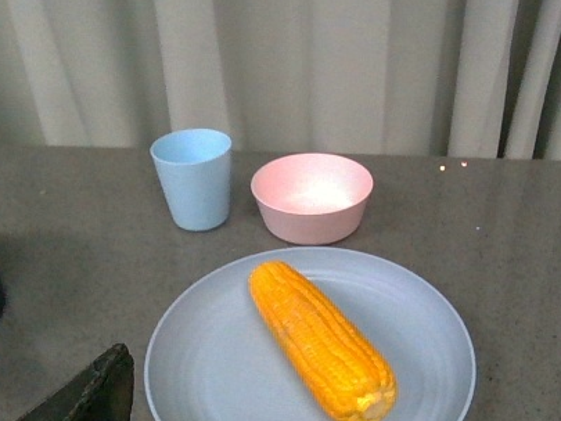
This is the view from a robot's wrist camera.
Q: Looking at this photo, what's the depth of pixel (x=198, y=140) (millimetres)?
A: 582 mm
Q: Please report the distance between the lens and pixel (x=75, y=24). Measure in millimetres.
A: 664 mm
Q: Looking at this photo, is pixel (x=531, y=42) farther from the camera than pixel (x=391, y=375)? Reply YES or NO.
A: YES
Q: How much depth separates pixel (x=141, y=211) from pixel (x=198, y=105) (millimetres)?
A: 94 mm
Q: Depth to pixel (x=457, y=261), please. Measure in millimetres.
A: 506 mm
